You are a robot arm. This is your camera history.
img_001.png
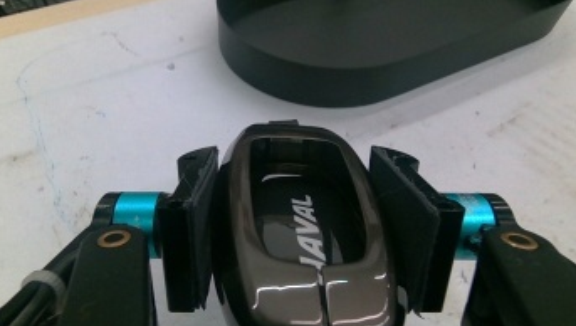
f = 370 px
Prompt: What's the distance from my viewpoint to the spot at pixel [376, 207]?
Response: 0.093 m

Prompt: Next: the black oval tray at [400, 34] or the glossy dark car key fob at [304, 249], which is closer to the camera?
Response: The glossy dark car key fob

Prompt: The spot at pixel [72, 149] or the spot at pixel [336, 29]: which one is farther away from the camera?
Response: The spot at pixel [336, 29]

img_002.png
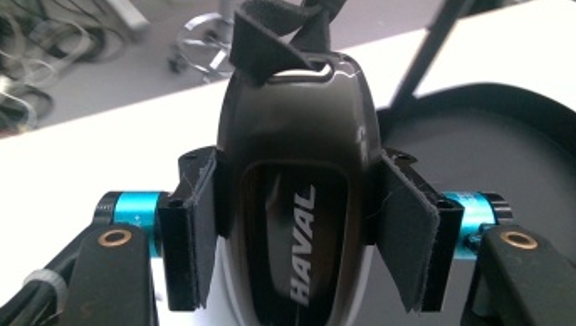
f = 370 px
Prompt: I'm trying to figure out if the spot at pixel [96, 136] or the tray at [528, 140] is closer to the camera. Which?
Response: The spot at pixel [96, 136]

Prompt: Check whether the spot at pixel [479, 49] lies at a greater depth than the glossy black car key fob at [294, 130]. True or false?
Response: True

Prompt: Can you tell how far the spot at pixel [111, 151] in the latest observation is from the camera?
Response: 0.245 m

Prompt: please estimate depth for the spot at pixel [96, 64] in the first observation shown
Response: 0.245 m

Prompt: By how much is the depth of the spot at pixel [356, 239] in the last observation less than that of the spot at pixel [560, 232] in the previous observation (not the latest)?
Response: 0.092 m

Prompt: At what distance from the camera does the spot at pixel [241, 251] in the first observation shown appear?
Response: 0.082 m

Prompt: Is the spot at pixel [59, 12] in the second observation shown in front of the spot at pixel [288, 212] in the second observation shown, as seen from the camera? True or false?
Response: False

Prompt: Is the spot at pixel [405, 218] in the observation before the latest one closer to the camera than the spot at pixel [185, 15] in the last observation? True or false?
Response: True

